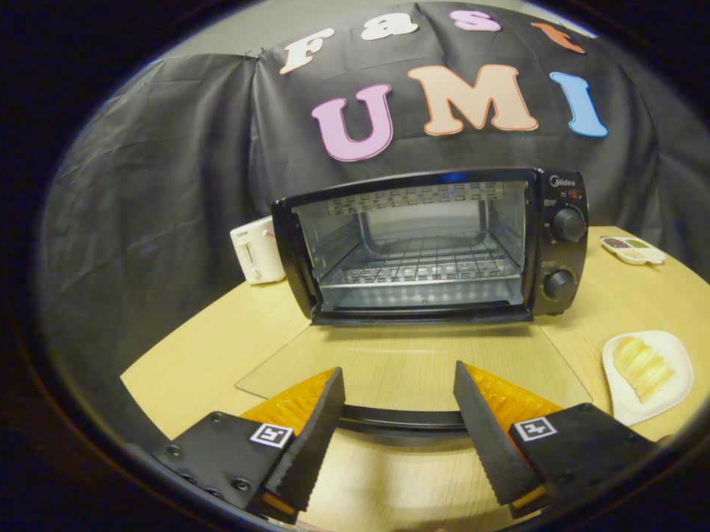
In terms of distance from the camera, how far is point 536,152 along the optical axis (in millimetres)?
485

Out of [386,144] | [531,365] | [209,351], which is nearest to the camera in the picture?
[531,365]

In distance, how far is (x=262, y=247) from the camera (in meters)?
0.55

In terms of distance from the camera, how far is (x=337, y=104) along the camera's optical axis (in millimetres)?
679

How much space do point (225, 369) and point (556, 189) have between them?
1.518 feet

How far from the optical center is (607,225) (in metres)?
0.46

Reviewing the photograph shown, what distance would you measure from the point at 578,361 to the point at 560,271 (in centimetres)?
11.6

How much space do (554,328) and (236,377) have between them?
0.41m

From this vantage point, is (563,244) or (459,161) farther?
(459,161)

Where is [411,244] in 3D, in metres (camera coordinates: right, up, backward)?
(0.108, 0.050, -0.462)

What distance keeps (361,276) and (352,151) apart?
60.7 centimetres

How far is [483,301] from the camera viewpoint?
258 millimetres

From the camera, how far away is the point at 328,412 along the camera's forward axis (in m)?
0.10

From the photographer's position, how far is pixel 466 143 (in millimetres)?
569

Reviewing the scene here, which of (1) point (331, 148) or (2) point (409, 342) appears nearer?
(2) point (409, 342)

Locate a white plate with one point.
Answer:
(673,388)

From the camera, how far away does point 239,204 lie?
877 mm

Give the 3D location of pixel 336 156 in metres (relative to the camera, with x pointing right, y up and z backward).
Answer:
(-0.081, 0.437, -0.773)
